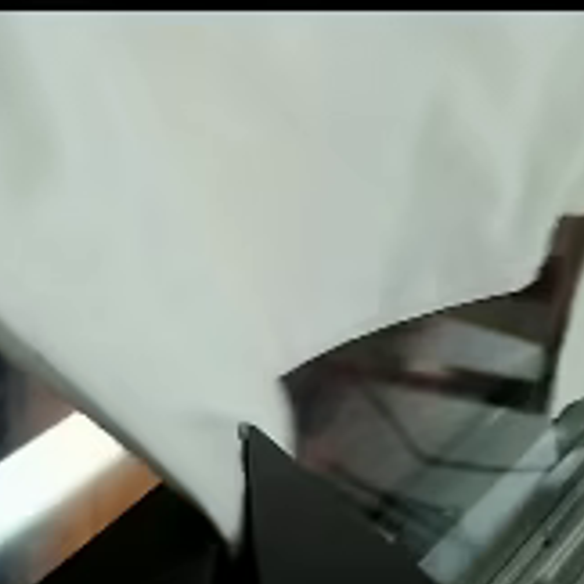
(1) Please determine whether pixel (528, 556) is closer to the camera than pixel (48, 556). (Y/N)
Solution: N.
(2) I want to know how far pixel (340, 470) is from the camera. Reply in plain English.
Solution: Pixel (340, 470) has a depth from the camera of 34.1 cm.
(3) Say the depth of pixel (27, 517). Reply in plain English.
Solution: The depth of pixel (27, 517) is 22.1 cm.
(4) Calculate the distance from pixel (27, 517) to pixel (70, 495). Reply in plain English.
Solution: The vector from pixel (27, 517) to pixel (70, 495) has a length of 1.4 cm.
